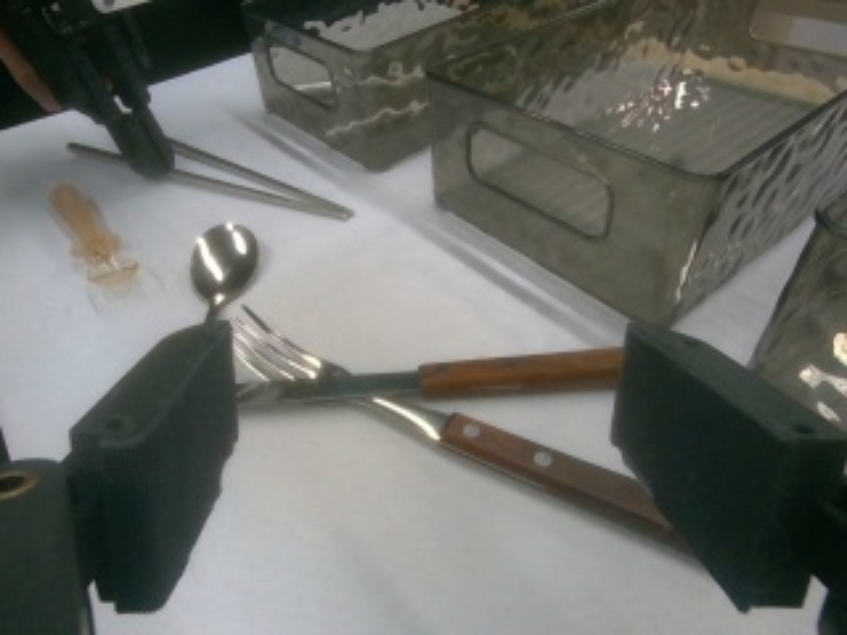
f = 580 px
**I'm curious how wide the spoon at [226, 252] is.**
The width across the spoon at [226, 252] works out to 0.041 metres.

